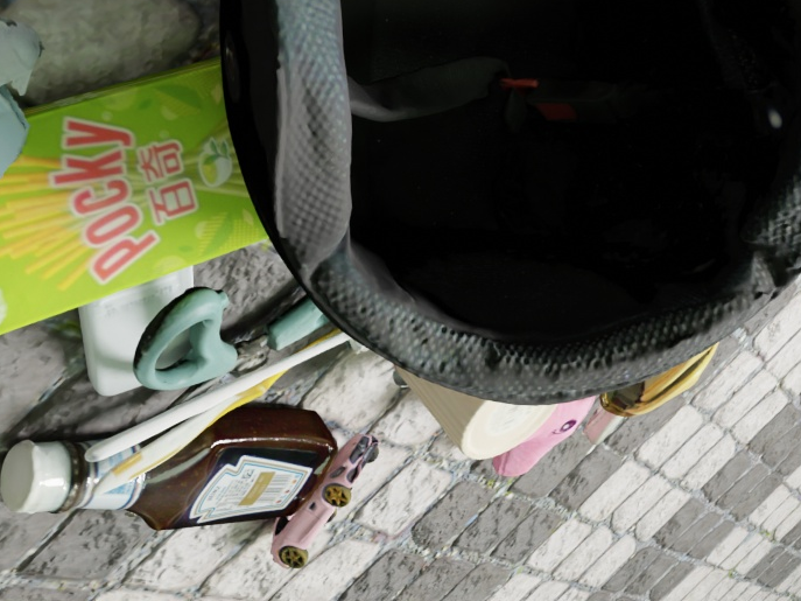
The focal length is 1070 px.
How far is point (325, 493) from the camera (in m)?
0.709
